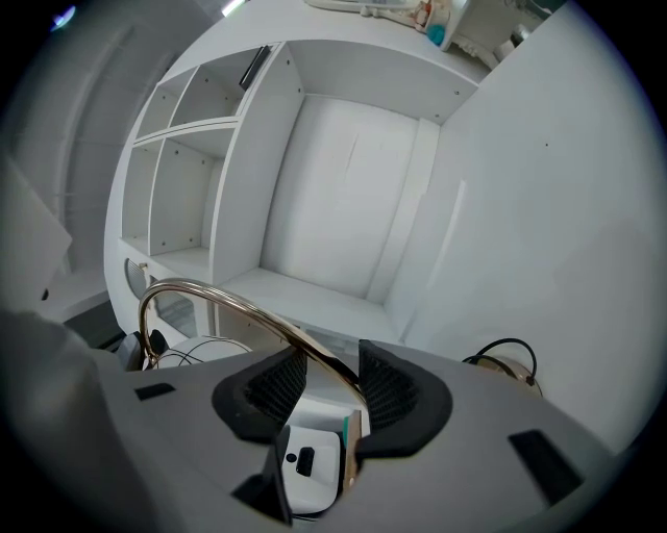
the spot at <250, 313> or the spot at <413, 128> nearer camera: spot at <250, 313>
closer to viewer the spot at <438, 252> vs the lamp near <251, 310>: lamp near <251, 310>
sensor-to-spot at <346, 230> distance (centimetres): 52.8
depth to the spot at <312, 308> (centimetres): 40.5
